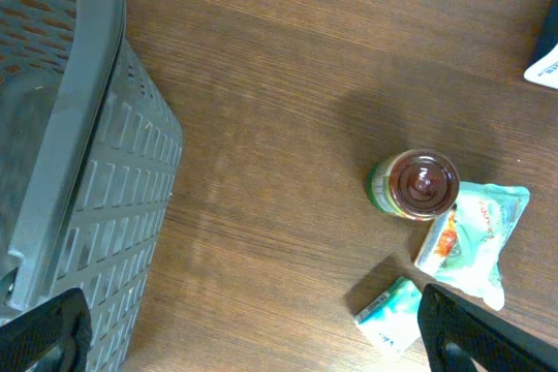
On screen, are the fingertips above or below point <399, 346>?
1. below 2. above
2
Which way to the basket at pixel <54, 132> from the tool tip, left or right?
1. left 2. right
1
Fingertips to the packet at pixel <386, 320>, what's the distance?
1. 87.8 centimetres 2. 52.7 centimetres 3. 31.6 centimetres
3
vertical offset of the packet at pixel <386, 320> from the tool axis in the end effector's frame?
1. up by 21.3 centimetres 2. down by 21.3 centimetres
2
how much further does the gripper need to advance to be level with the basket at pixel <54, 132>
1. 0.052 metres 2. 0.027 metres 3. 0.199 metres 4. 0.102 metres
1
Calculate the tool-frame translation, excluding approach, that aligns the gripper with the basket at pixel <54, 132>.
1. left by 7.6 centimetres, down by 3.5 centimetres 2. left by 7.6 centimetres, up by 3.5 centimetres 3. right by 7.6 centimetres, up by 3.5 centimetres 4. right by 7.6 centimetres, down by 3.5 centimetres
2
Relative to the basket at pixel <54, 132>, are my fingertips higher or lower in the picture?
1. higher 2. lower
2
